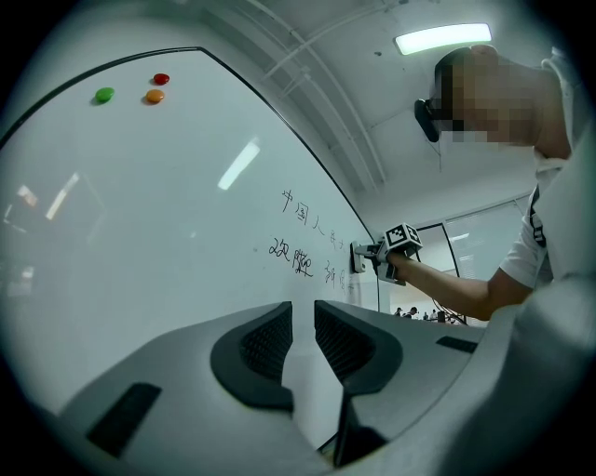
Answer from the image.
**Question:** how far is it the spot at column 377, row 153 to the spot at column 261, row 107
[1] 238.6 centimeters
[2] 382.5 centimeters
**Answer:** 1

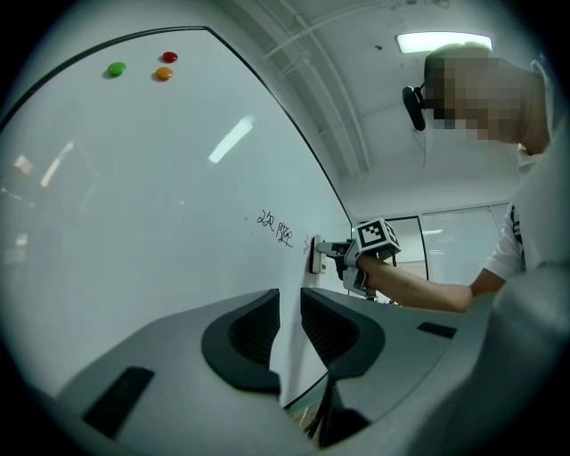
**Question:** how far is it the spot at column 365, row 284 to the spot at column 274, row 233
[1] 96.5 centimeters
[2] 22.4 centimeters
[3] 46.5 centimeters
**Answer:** 2

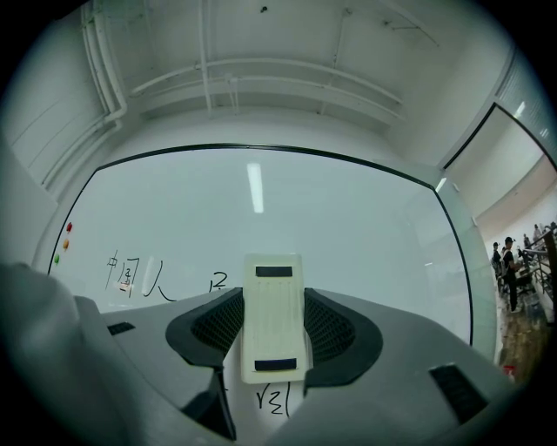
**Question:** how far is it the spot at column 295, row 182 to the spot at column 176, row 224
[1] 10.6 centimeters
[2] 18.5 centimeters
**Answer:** 2

